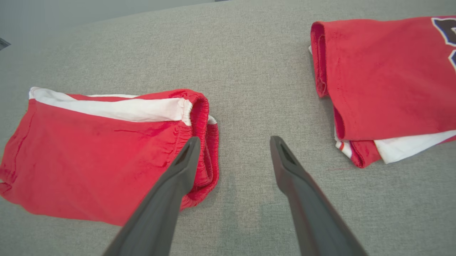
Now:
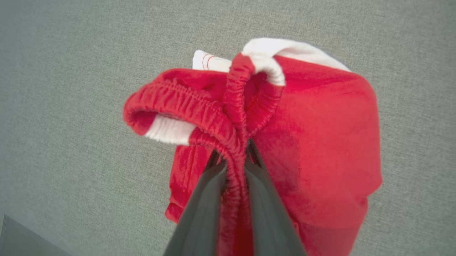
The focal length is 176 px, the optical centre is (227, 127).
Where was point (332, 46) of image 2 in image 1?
[170, 56]
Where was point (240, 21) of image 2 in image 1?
[117, 59]
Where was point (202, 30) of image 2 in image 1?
[93, 70]
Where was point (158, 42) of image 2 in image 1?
[65, 84]
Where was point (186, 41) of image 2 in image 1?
[83, 79]
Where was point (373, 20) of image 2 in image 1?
[194, 37]
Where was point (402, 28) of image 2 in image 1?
[211, 36]
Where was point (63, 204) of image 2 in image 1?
out of view
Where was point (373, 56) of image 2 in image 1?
[195, 55]
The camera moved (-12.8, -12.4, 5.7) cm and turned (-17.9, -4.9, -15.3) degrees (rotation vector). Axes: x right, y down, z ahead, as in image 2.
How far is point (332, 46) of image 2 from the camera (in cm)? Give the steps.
In image 1: (170, 56)
Lens distortion: small
Without the rotation = (170, 56) rotated by (17.9, 4.9, 15.3) degrees = (208, -31)
Shift in x = 208 - 332 = -124 px
Pixels from centre = 208 - 227 = -19 px
Depth = (focal length × move right - pixels from centre × move ahead) / shift = (176 × (-12.8) - (-19) × 5.7) / (-124) = (-2252.8 - (-108.3)) / (-124) = -2144.5 / (-124) = 17.3 cm
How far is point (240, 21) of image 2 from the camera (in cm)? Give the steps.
In image 1: (117, 59)
Lens distortion: small
Without the rotation = (117, 59) rotated by (17.9, 4.9, 15.3) degrees = (148, -41)
Shift in x = 148 - 240 = -92 px
Pixels from centre = 148 - 227 = -79 px
Depth = (focal length × move right - pixels from centre × move ahead) / shift = (176 × (-12.8) - (-79) × 5.7) / (-92) = (-2252.8 - (-450.3)) / (-92) = -1802.5 / (-92) = 19.6 cm
